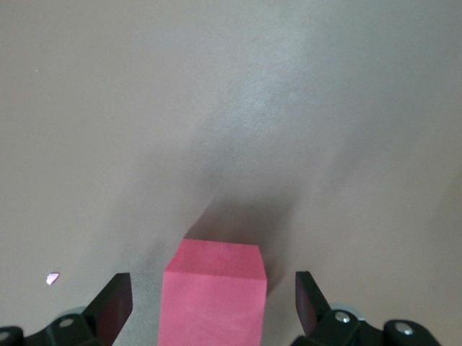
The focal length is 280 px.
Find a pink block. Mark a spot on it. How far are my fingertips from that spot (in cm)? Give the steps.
Where the fingertips would meet: pixel (214, 275), depth ≈ 16.4 cm
Pink block: pixel (214, 284), depth ≈ 15.8 cm
Ahead = object depth − fingertip depth = 15.8 − 16.4 = -0.6 cm
Right of the fingertips ≈ 0.0 cm
Down from the fingertips ≈ 0.3 cm
Straight-line distance = √(ahead² + right² + down²) = √((-0.6)² + 0.0² + 0.3²) = 0.7 cm
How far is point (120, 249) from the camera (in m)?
0.22
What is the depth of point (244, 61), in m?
0.21
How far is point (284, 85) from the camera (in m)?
0.21
